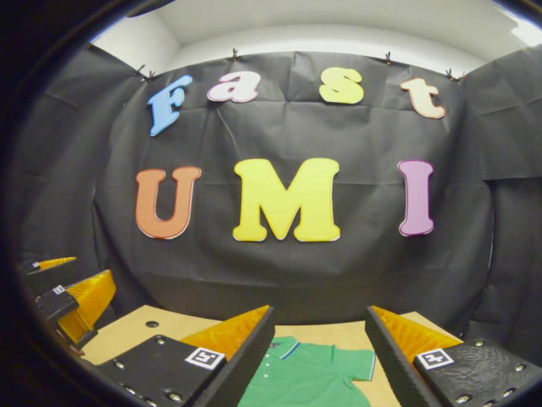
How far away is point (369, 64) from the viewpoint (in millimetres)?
798

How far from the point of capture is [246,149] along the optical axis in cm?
74.6

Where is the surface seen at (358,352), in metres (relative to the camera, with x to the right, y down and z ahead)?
(0.214, 0.473, 0.415)

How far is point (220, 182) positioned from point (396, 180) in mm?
629

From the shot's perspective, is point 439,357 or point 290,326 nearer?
point 439,357

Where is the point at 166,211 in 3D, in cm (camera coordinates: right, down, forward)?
(-40.0, 2.6, 73.3)

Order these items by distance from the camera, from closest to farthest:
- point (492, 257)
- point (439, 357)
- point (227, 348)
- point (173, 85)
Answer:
1. point (439, 357)
2. point (227, 348)
3. point (492, 257)
4. point (173, 85)

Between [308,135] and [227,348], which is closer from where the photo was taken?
[227,348]

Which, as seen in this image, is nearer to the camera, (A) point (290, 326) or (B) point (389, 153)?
(A) point (290, 326)

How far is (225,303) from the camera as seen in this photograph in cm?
66.7

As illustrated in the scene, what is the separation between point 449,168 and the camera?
631mm

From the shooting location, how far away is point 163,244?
2.337 ft

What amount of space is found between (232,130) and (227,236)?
446 millimetres

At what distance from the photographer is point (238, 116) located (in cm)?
76.9

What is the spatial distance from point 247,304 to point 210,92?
98.5 centimetres

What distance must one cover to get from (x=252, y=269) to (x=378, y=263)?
42.8 cm

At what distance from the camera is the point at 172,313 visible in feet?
2.23

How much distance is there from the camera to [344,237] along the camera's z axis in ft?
2.13

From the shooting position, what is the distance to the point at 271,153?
2.403ft

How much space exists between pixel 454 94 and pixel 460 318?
136.4cm

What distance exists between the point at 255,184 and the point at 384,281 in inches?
23.28

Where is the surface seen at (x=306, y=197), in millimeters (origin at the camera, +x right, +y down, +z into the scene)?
(117, -24, 689)

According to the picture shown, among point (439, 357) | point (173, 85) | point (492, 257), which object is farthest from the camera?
point (173, 85)
